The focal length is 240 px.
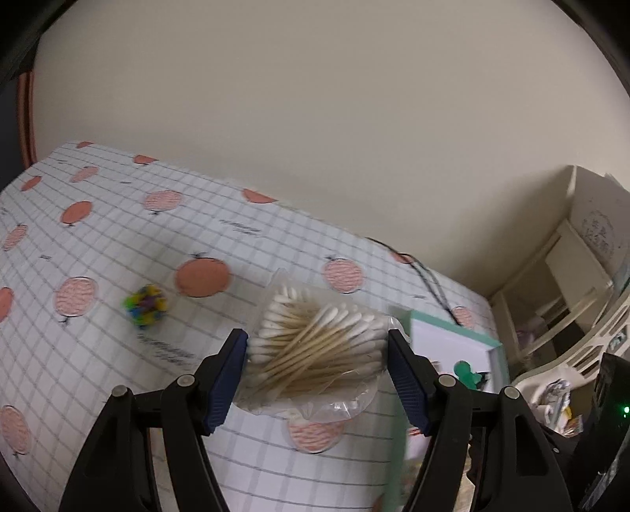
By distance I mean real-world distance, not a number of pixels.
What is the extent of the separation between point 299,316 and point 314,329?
0.035 ft

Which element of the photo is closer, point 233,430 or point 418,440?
point 233,430

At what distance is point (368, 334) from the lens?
0.109 m

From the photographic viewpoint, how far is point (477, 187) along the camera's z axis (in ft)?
1.246

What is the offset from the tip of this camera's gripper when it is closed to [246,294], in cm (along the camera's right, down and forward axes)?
(-8.2, -0.6, 15.5)

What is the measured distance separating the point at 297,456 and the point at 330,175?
1.483 feet

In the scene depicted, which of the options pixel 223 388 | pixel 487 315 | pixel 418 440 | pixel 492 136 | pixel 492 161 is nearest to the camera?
pixel 223 388

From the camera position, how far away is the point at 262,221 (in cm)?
37.9

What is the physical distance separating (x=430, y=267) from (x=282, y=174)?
399 mm

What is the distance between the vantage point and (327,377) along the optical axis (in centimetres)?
10.3

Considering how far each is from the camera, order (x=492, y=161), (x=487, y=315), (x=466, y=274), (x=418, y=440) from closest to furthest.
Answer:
(x=418, y=440) < (x=492, y=161) < (x=487, y=315) < (x=466, y=274)

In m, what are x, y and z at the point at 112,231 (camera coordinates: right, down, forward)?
(-0.300, -0.059, 0.264)

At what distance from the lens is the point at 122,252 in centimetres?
25.2

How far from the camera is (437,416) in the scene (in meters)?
0.062

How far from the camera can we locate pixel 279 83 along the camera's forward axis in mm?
334

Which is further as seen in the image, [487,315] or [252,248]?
[487,315]

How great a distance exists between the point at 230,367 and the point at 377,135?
0.424 m

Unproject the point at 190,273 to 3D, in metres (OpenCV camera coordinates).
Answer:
(-0.155, 0.003, 0.276)

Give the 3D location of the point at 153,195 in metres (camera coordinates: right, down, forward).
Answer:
(-0.277, -0.130, 0.336)

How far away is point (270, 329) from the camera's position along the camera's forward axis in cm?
11.2

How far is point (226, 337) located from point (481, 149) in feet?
1.675

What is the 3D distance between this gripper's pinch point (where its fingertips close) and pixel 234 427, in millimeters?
145

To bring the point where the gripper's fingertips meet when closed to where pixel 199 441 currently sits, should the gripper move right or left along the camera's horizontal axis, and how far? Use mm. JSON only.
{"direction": "left", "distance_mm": 32}

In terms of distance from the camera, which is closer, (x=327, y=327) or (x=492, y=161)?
(x=327, y=327)

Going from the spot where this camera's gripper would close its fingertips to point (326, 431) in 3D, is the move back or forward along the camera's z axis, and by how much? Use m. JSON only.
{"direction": "forward", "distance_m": 0.078}

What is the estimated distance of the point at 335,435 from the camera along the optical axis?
208mm

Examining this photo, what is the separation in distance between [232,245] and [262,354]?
0.251m
